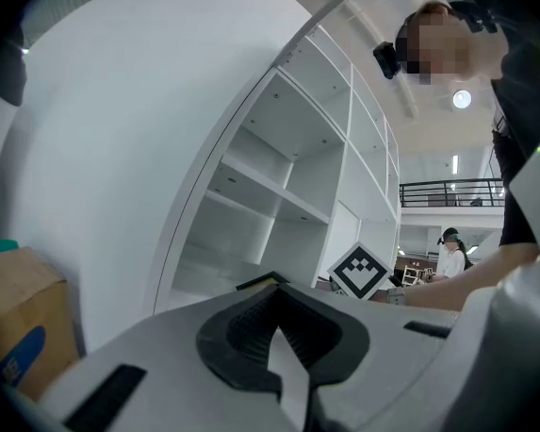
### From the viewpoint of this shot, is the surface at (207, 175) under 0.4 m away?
yep

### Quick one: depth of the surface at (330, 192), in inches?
13.3 in

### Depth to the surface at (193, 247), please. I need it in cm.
37.3 cm

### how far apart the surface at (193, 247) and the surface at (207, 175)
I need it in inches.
10.9 in

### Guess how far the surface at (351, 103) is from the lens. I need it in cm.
39.3 cm

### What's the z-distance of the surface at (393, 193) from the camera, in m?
0.758 m

